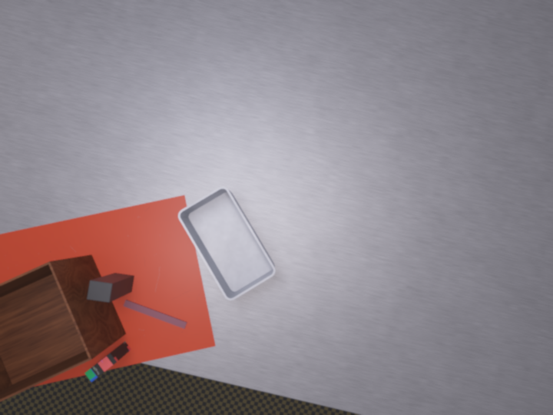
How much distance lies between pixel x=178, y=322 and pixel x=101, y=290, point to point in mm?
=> 188 millimeters
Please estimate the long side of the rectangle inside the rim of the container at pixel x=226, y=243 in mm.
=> 202 millimeters
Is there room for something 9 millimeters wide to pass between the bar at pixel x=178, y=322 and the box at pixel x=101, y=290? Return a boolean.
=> True
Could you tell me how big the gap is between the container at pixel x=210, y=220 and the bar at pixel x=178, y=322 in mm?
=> 116 millimeters
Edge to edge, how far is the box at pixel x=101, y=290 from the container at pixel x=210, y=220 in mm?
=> 164 millimeters
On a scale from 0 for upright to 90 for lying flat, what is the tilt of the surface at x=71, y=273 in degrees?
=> 0 deg
